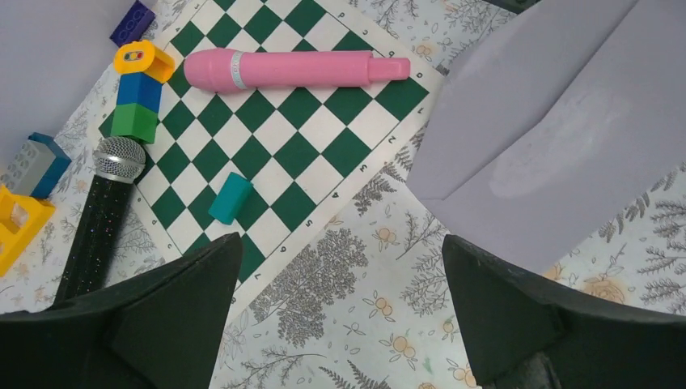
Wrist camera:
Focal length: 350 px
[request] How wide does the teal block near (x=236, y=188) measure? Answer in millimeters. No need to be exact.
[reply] The teal block near (x=236, y=188): about 27 millimeters.
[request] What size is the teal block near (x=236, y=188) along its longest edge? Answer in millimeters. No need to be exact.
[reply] My estimate is 50 millimeters.
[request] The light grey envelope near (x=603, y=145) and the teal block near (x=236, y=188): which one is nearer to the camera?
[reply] The light grey envelope is in front.
